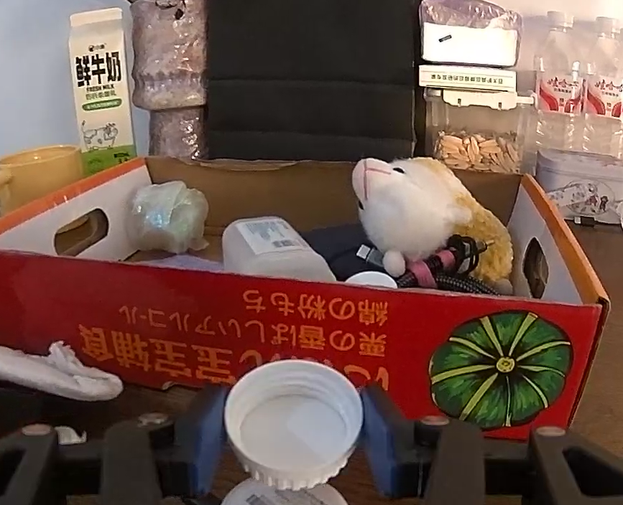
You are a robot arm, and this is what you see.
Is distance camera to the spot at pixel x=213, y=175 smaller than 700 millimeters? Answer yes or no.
Yes
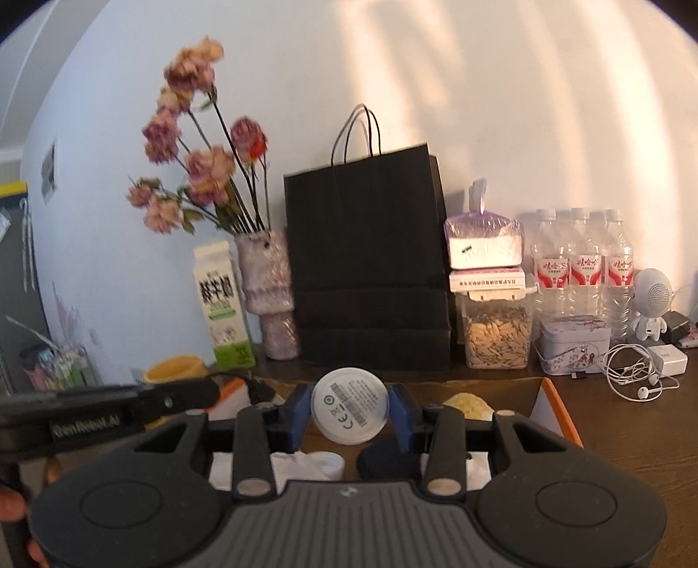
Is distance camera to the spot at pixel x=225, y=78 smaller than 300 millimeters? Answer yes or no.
No
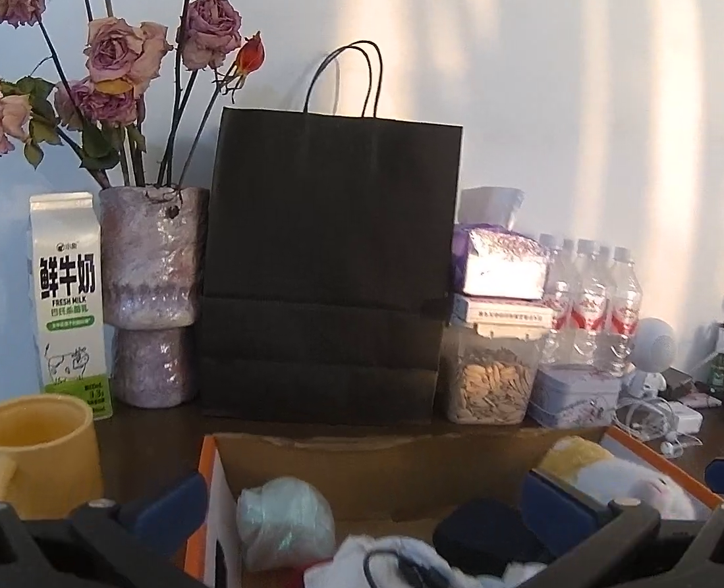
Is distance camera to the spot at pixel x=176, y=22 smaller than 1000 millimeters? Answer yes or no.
Yes
